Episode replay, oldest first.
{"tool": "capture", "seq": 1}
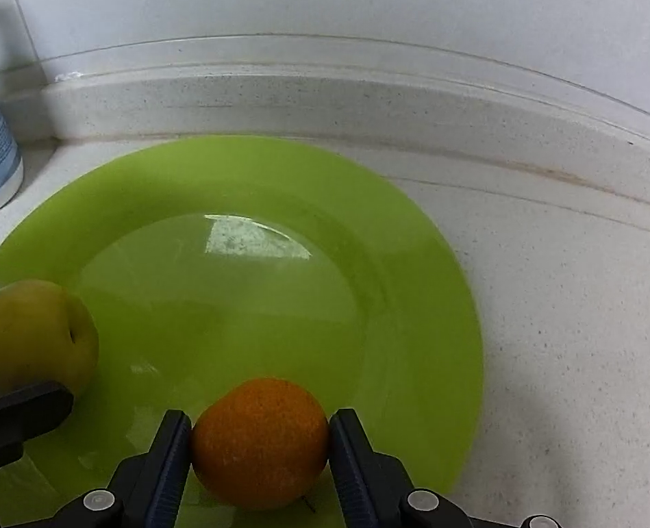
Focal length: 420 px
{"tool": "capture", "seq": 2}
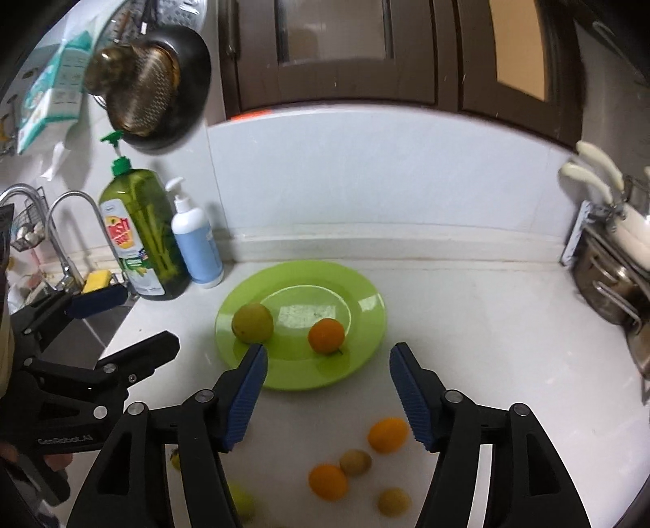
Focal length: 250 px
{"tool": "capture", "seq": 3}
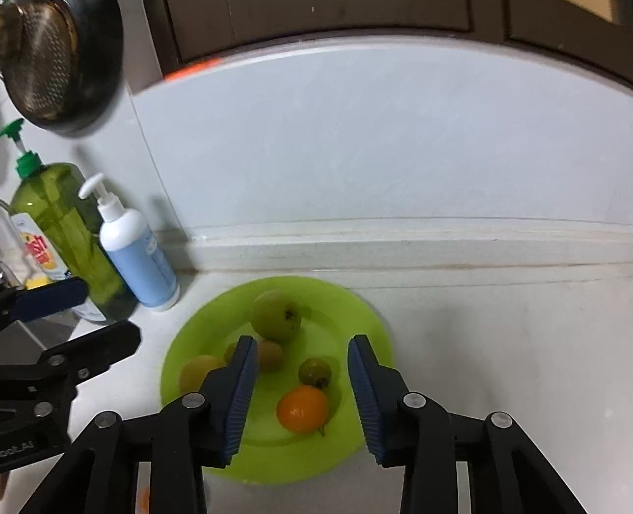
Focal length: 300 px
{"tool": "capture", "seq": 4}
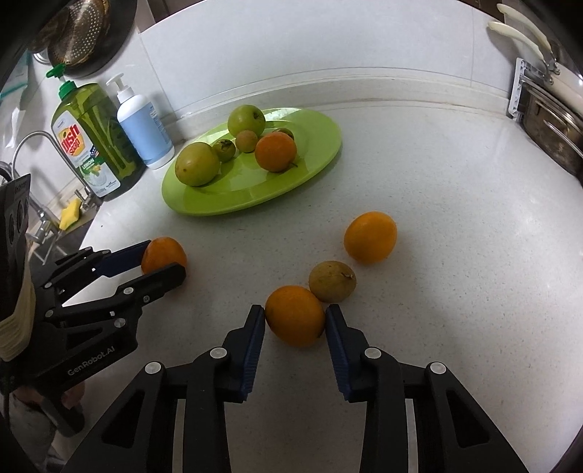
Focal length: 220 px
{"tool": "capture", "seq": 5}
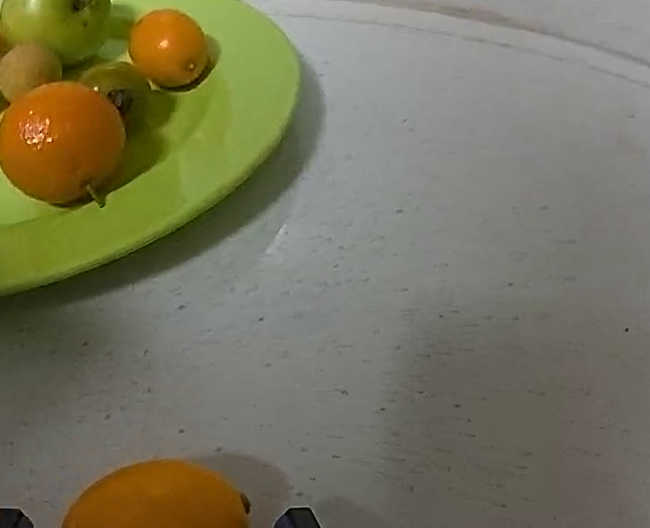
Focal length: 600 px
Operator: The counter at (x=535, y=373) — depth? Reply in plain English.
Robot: Looks like 16.3 cm.
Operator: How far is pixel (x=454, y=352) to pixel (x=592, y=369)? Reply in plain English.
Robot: 4.5 cm
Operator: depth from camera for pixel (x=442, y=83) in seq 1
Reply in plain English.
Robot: Pixel (x=442, y=83) in seq 1 sits about 21.8 cm away.
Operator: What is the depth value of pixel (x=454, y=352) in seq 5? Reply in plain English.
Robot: Its depth is about 16.5 cm.
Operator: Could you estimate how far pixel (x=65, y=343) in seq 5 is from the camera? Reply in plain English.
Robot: The camera is 15.4 cm from pixel (x=65, y=343) in seq 5.
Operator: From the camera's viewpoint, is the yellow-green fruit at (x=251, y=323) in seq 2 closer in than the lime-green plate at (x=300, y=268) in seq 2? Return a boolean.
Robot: true
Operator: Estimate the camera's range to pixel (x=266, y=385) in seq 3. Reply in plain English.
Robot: It's 25.6 cm away.
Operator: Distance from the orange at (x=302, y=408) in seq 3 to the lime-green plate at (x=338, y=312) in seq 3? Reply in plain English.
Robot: That's roughly 11.4 cm.
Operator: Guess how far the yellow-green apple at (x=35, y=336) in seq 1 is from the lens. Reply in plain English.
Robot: Roughly 10.6 cm from the viewpoint.
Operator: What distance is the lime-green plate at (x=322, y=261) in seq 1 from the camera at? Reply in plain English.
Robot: Looks like 18.2 cm.
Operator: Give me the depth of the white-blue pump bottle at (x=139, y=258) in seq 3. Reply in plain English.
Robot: The white-blue pump bottle at (x=139, y=258) in seq 3 sits about 29.0 cm away.
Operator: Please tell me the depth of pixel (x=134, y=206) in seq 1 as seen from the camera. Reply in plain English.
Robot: The depth is 19.2 cm.
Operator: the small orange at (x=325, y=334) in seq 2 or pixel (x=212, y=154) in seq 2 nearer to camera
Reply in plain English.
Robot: The small orange at (x=325, y=334) in seq 2 sits closer.
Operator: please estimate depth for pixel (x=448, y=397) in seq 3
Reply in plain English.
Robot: About 22.8 cm from the camera.
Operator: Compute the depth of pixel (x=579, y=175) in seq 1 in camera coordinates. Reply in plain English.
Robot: Somewhere near 24.2 cm.
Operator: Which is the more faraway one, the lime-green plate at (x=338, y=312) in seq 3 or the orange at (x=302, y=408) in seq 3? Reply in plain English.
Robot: The lime-green plate is further.
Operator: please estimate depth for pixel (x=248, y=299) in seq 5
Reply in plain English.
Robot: I'd say 17.0 cm.
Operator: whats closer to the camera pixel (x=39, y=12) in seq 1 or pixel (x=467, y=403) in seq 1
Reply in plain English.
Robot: Pixel (x=467, y=403) in seq 1, by the look of it.
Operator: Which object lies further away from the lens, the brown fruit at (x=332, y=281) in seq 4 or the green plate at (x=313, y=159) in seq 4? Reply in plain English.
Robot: The green plate is the farther one.
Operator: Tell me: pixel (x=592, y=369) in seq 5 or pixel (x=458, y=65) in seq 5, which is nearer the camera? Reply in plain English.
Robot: Pixel (x=592, y=369) in seq 5 is the nearer one.
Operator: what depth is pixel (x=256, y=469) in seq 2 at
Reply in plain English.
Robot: The depth is 17.7 cm.
